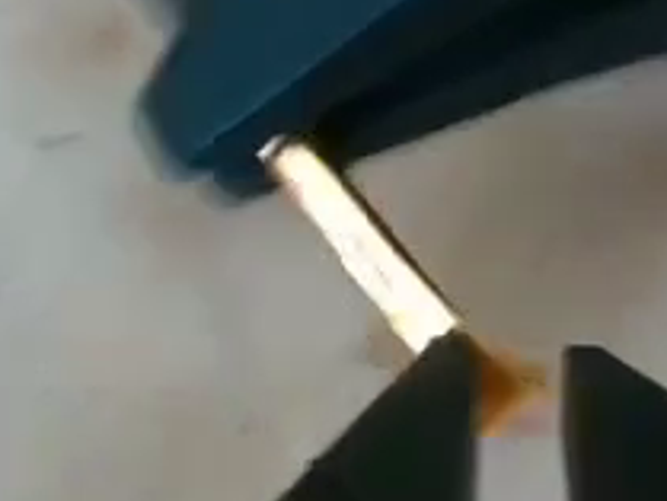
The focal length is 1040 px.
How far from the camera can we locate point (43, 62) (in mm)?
156

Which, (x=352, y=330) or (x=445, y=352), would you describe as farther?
(x=352, y=330)

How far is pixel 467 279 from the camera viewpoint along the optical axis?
0.171 meters

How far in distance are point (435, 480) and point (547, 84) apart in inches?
2.37

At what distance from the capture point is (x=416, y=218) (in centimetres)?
17.0

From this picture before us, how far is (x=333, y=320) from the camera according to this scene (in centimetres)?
16.4

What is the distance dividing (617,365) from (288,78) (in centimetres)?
4.4

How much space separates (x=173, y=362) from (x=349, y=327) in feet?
0.091

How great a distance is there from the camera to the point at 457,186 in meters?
0.173

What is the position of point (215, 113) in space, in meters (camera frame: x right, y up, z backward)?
(-0.012, 0.015, -0.113)

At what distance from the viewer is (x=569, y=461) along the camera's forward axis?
0.323 feet

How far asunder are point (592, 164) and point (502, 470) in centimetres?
5.6

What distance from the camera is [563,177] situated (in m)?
0.179

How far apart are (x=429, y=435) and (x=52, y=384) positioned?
0.275ft

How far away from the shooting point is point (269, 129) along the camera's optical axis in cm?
11.3

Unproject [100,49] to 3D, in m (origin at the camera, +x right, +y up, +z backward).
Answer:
(-0.035, 0.030, -0.158)

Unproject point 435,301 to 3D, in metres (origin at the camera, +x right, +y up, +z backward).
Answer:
(0.011, -0.005, -0.111)

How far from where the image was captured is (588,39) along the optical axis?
11.3cm

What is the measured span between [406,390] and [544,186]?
0.093 m
